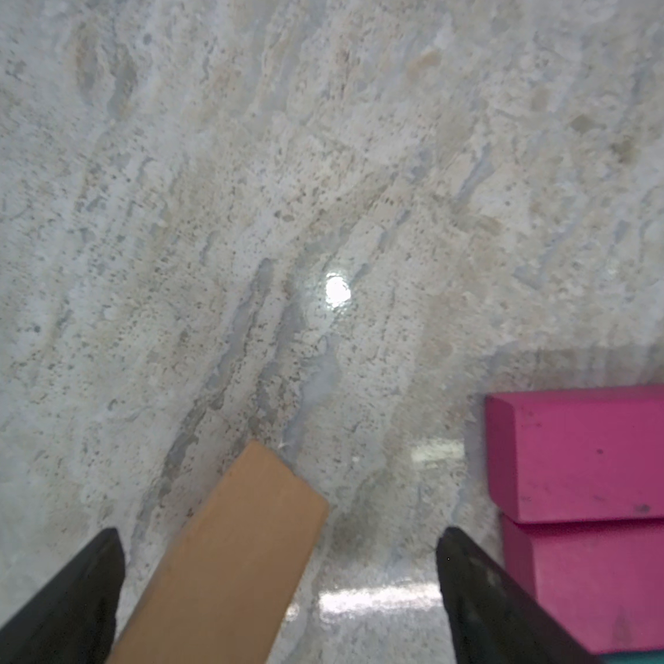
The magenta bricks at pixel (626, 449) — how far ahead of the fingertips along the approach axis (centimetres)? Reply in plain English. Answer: Looking down the gripper's axis, the fingertips are behind the magenta bricks at pixel (626, 449) by 1.1 centimetres.
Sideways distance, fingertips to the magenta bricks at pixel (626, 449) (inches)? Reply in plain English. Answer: Taken left-right from the claw, the magenta bricks at pixel (626, 449) is located 3.3 inches to the right.
